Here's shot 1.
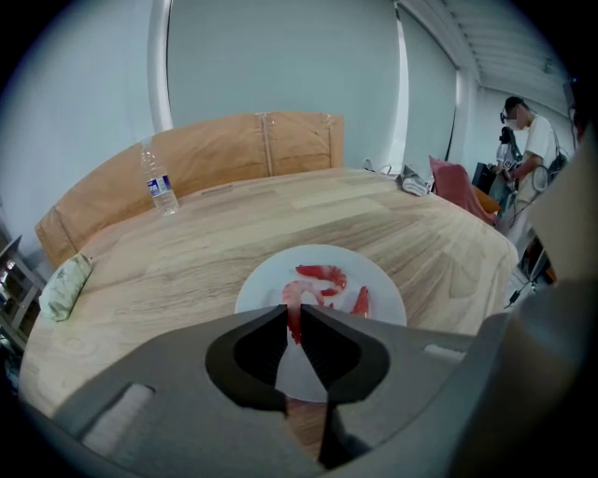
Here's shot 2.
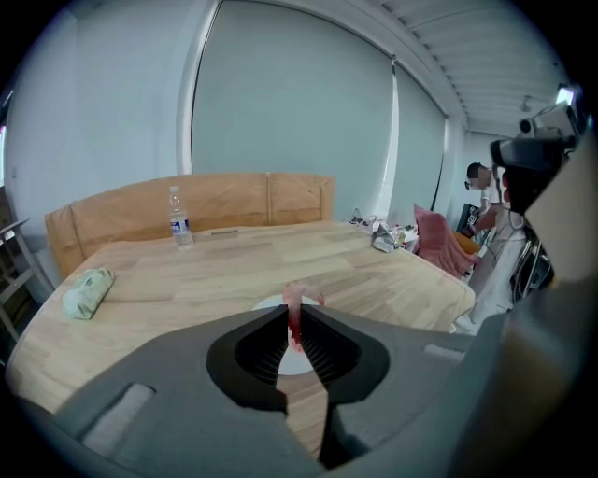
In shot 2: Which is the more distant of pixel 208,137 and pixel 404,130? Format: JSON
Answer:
{"answer": "pixel 404,130"}
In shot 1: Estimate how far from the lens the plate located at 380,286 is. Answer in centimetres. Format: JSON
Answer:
{"answer_cm": 12.9}
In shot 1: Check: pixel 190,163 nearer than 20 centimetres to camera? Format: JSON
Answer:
{"answer": false}
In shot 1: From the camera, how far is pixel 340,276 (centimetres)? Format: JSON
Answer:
{"answer_cm": 14.3}
